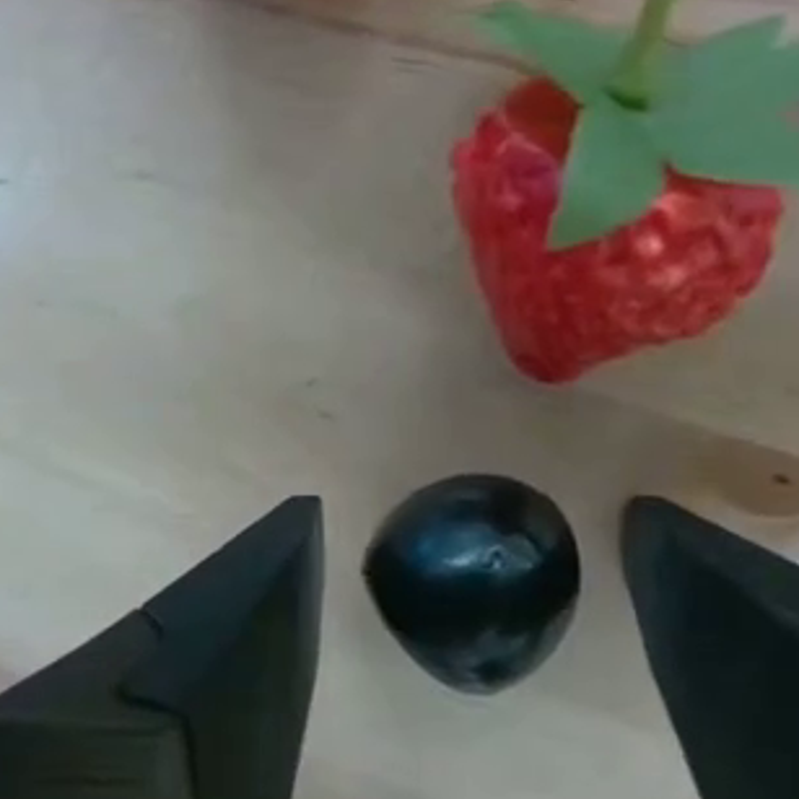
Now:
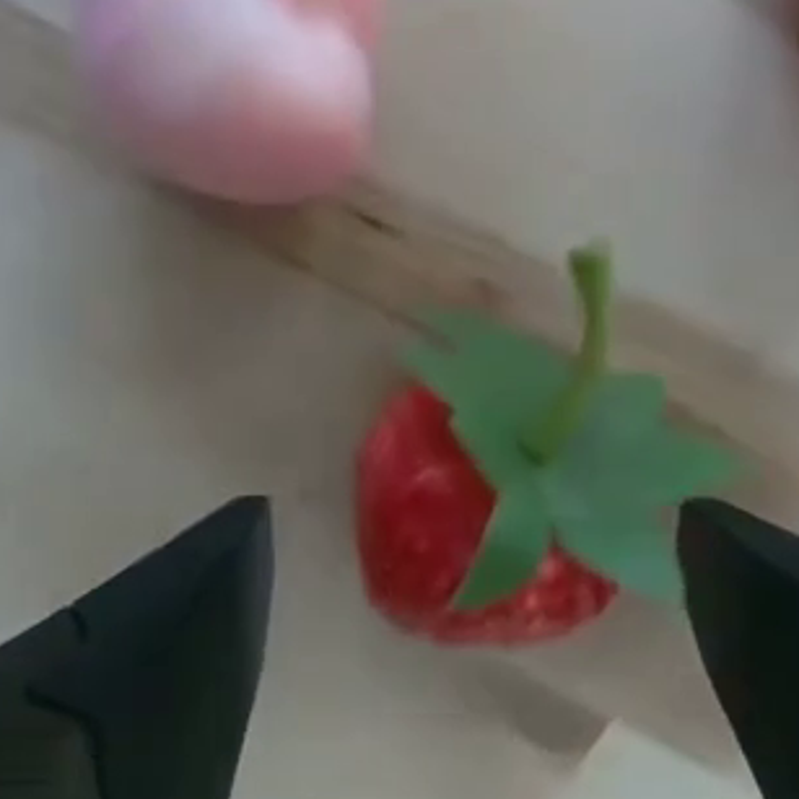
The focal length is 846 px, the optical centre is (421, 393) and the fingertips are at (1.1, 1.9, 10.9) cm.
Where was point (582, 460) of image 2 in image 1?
[691, 99]
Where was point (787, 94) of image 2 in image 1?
out of view
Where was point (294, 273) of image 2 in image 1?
[358, 39]
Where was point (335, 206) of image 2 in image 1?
out of view
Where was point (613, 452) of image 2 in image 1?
[727, 82]
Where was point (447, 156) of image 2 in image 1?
out of view
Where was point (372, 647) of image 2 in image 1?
[531, 426]
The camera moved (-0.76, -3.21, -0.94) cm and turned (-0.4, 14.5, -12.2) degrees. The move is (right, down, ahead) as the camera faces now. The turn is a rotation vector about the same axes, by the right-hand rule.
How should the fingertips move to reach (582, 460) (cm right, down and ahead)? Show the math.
Match in image 1: (691, 99)
Lens distortion: small
Without the rotation = (691, 99) rotated by (0.4, -14.5, 12.2) degrees = (523, 147)
Shift in y = 147 − 460 = -313 px
Pixels from centre = 147 − 393 = -246 px
Depth = (focal length × move down − pixels from centre × move ahead) / shift = (846 × (-3.21) − (-246) × (-0.94)) / (-313) = (-2715.66 − 231.24) / (-313) = -2946.9 / (-313) = 9.4 cm
Right of the camera = (x − centre x) × depth / focal length = (582 − 421) × 9.4 / 846 = 1.8 cm
Down from the camera = (y − centre y) × depth / focal length = (460 − 393) × 9.4 / 846 = 0.7 cm
From the fingertips = (right, down, depth) − fingertips = (1.8, 0.7, 9.4) − (1.1, 1.9, 10.9) = (0.7, -1.2, -1.5) cm
Would closing now pinch that exact spot? maybe
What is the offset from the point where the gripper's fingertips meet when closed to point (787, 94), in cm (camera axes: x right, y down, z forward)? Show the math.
Match in image 1: out of view, so can't triangulate
Estimated depth ≈ 10.5 cm
Right of the camera = (x − centre x) × depth / focal length = (787 − 421) × 10.5 / 846 = 4.5 cm
Down from the camera = (y − centre y) × depth / focal length = (94 − 393) × 10.5 / 846 = -3.7 cm
From the fingertips = (right, down, depth) − fingertips = (4.5, -3.7, 10.5) − (1.1, 1.9, 10.9) = (3.4, -5.6, -0.4) cm
Would closing now pinch that exact spot? no
